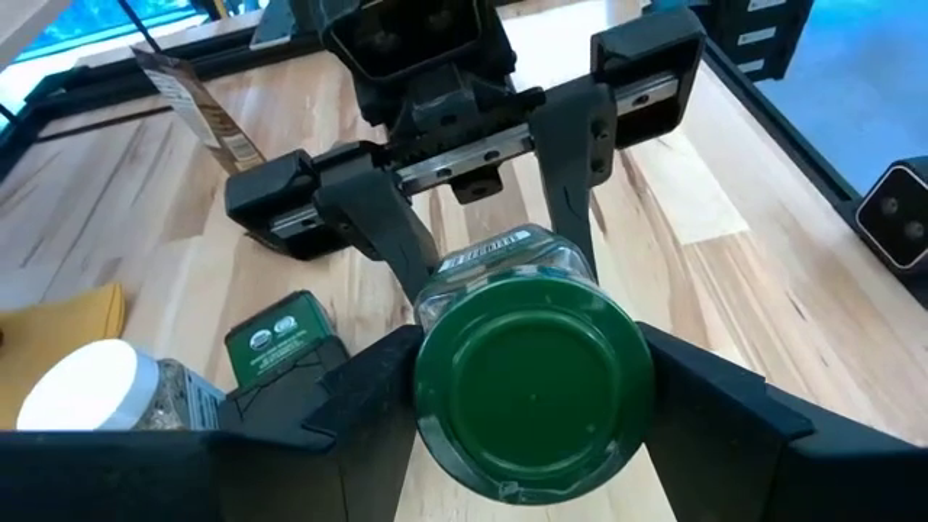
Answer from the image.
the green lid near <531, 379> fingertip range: 2.5 centimetres
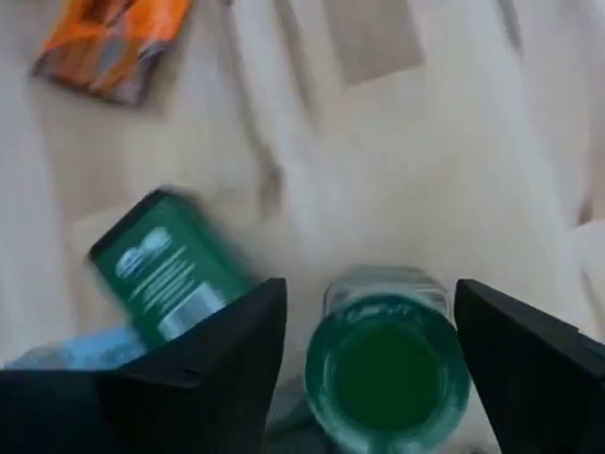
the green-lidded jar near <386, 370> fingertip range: 1.8 centimetres
